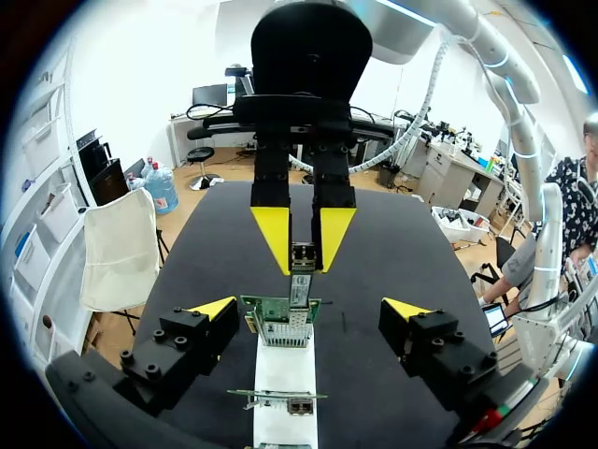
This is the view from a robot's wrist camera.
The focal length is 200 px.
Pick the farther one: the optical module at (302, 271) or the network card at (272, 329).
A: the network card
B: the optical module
A: the network card

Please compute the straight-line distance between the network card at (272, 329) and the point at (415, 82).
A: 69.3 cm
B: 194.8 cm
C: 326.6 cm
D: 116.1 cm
C: 326.6 cm

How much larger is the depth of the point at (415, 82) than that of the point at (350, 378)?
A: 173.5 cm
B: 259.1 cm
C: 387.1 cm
A: 173.5 cm

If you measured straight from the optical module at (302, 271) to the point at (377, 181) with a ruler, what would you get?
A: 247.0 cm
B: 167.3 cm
A: 247.0 cm

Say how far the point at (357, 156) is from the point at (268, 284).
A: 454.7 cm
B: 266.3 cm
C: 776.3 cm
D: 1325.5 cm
B: 266.3 cm

